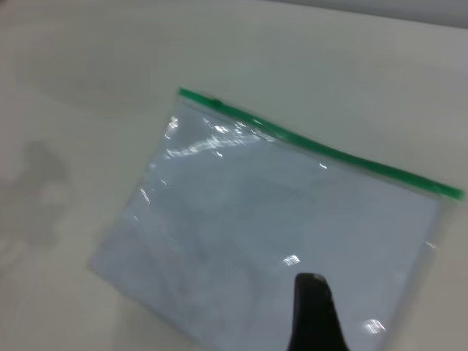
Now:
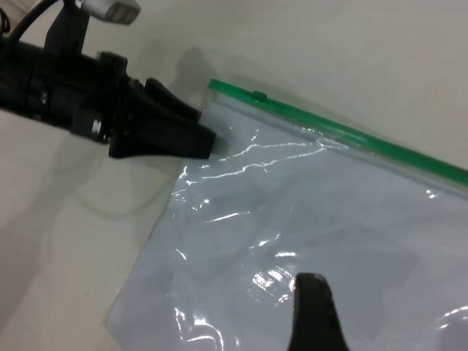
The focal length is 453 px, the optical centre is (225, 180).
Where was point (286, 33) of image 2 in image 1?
[234, 64]
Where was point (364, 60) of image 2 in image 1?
[286, 86]
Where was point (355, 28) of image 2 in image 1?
[281, 66]
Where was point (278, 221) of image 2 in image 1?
[229, 182]
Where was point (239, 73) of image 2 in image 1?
[200, 88]
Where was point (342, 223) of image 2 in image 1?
[272, 181]
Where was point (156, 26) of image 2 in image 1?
[132, 48]
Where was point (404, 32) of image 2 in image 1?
[310, 72]
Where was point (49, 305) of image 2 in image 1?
[37, 250]
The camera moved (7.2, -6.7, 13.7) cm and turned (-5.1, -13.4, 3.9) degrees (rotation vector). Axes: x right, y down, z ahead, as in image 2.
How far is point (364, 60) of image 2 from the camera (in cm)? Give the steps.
In image 1: (286, 86)
Lens distortion: small
With the camera's turn undone = (286, 86) rotated by (5.1, 13.4, -3.9) degrees = (394, 28)
Disparity in y = 28 - 60 = -32 px
Pixels from centre = 28 - 180 = -152 px
Depth = (focal length * move down - pixels from centre * move ahead) / disparity = (453 * (-6.7) - (-152) * 13.7) / (-32) = (-3035.1 - (-2082.4)) / (-32) = -952.7 / (-32) = 29.8 cm
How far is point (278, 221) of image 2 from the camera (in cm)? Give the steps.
In image 1: (229, 182)
Lens distortion: small
With the camera's turn undone = (229, 182) rotated by (5.1, 13.4, -3.9) degrees = (336, 137)
Disparity in y = 137 - 221 = -84 px
Pixels from centre = 137 - 180 = -43 px
Depth = (focal length * move down - pixels from centre * move ahead) / disparity = (453 * (-6.7) - (-43) * 13.7) / (-84) = (-3035.1 - (-589.1)) / (-84) = -2446 / (-84) = 29.1 cm
